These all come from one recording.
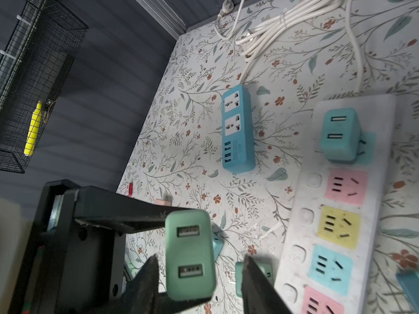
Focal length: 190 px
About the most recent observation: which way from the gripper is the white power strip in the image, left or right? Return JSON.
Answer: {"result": "right"}
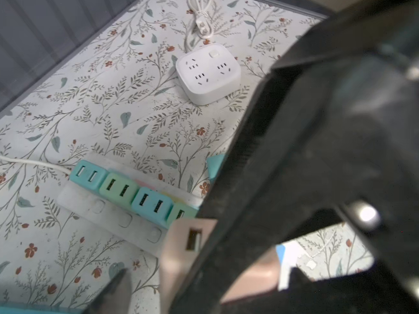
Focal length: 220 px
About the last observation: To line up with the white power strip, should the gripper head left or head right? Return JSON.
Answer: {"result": "left"}
